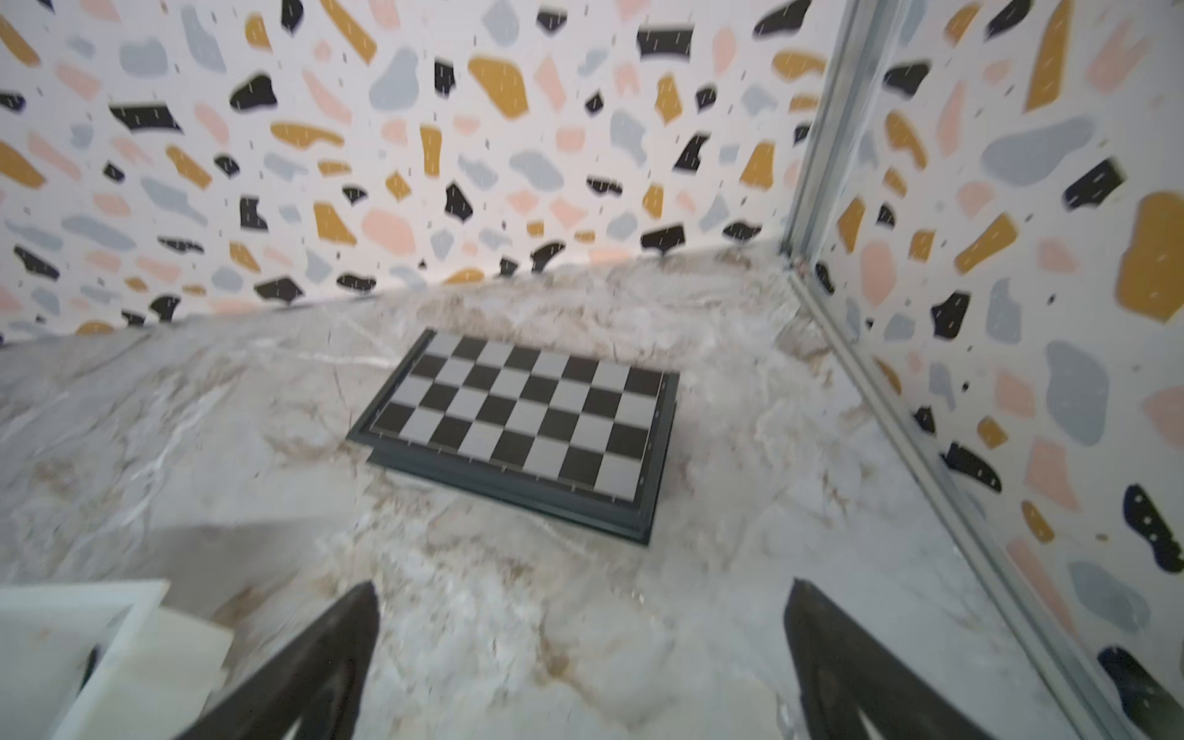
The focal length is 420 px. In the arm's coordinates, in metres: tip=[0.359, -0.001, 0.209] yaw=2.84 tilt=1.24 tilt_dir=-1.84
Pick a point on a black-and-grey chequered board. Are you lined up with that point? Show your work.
Black-and-grey chequered board: pixel (549, 414)
Going straight down, the gripper lands at: (619, 727)
Offset right in the picture ≈ -0.045 m
Offset up in the picture ≈ 0.178 m
Picture right, in the arm's axes = (cos(yaw), sin(yaw)) = (cos(2.84), sin(2.84)) = (-0.955, 0.297)
Picture up, in the arm's axes = (-sin(yaw), cos(yaw)) = (-0.297, -0.955)
Move = offset right × picture right + offset up × picture up = -0.045 × (-0.955, 0.297) + 0.178 × (-0.297, -0.955) = (-0.010, -0.183) m
New position = tip + move = (0.359, -0.001) + (-0.010, -0.183) = (0.349, -0.184) m
Distance to move = √((-0.010)² + (-0.183)²) = 0.183 m
Lined up (within 0.02 m)? 0.183 ≥ 0.02, so no
